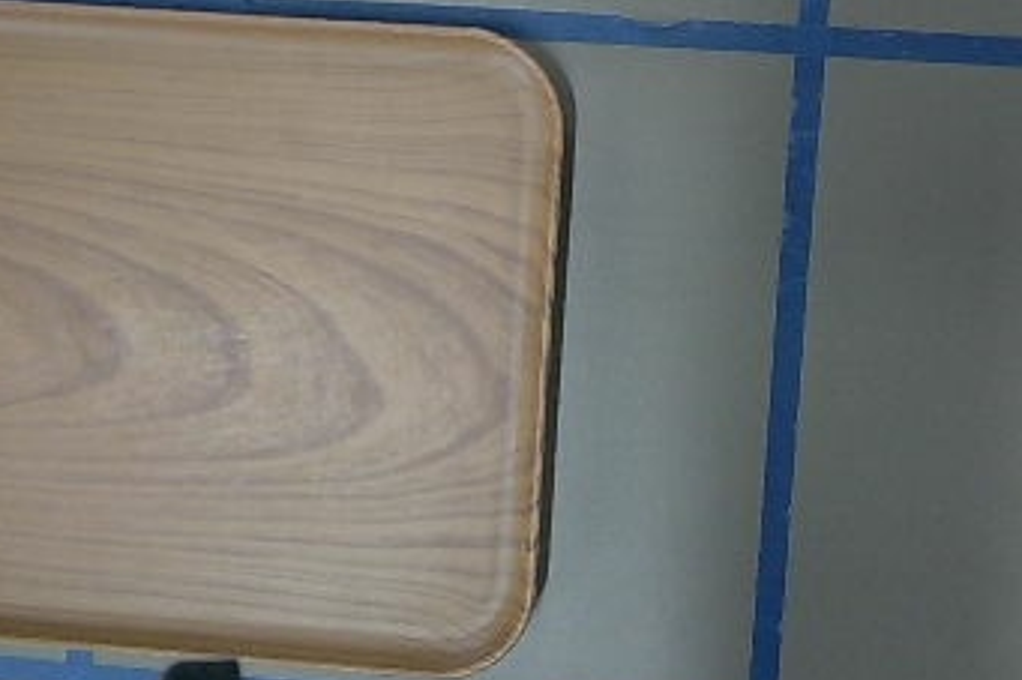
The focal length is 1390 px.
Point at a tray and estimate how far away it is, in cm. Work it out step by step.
Pixel: (112, 322)
Edges: (85, 641), (125, 10)
Span in the image = √((125 - 85)² + (641 - 10)²) = 632 px
Actual span ≈ 22.5 cm
Depth = focal length · actual span / span in the image = 1390 · 22.5 / 632 = 49.5 cm
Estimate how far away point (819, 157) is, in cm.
47.3
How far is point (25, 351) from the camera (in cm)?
49.1
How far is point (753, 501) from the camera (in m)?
0.483
